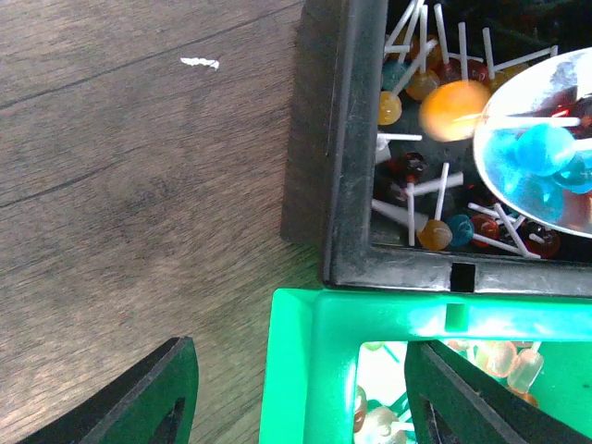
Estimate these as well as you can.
What offset, measured in the gripper's frame, separates the fingertips from the green tray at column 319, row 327, in m?

Right: 0.004 m, then up: 0.017 m, then back: 0.008 m.

